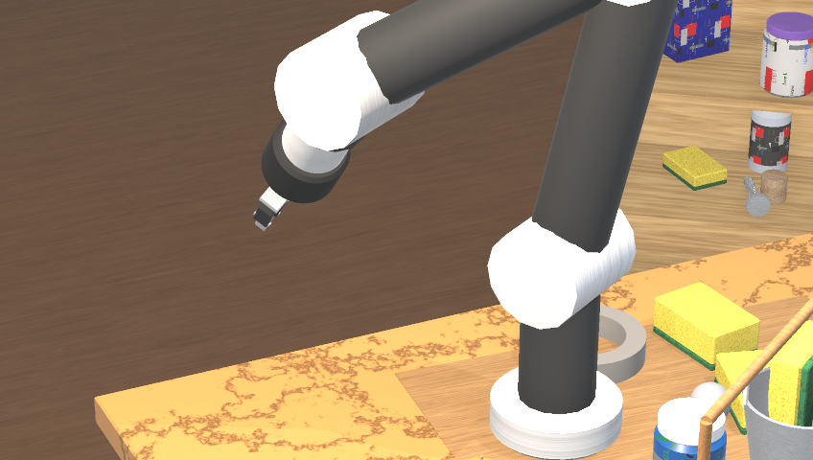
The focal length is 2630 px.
Input: Range to the jar near (685, 430)? (Unit: cm)
Output: 216
Input: I need the depth offset of the surface at (302, 215) relative to the surface at (804, 389), please. (Unit: cm)
Output: 271
Input: Tell me how far into the scene the surface at (733, 350) sits, measured from the camera. (Unit: cm)
Output: 246
Input: How far does the surface at (473, 58) lie from the point of view of this shot? (Unit: cm)
Output: 216
Input: distance from camera to the sponge near (704, 324)? (Unit: cm)
Output: 245
Input: Identify the one closer to the camera: the surface at (547, 180) or the surface at (400, 323).
Output: surface at (547, 180)
